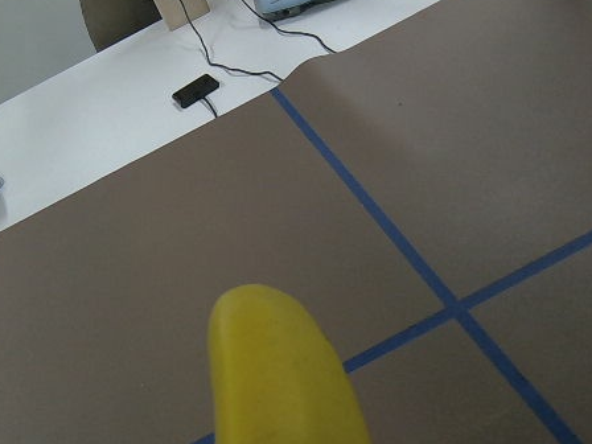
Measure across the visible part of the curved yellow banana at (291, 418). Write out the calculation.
True size ≈ 3.6 cm
Opposite edges: (216, 422), (361, 416)
Apparent size = √((361 - 216)² + (422 - 416)²) = 145 px
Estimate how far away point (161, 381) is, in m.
0.507
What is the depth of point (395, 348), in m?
0.427
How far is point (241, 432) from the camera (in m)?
0.143
